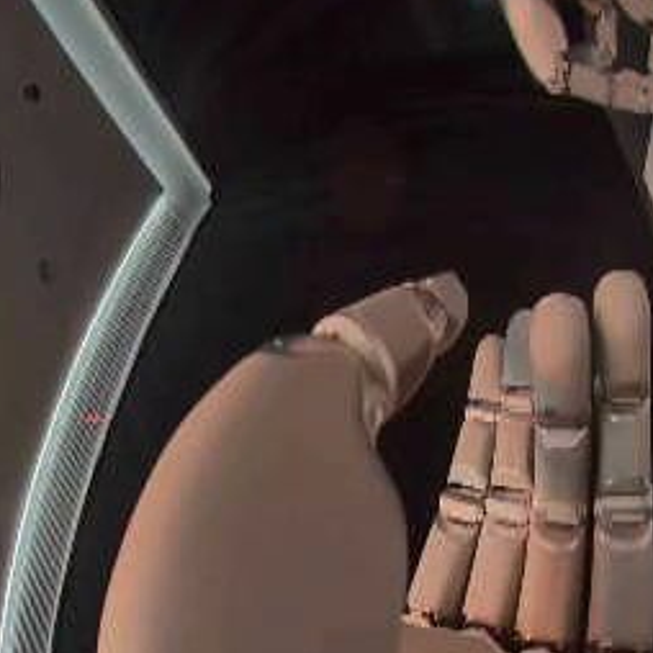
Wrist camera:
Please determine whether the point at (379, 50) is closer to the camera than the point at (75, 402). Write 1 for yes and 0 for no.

1

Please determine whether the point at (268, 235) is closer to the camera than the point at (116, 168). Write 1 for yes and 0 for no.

1

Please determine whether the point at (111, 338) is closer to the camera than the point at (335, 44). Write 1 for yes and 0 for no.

0

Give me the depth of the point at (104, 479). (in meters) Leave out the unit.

1.21

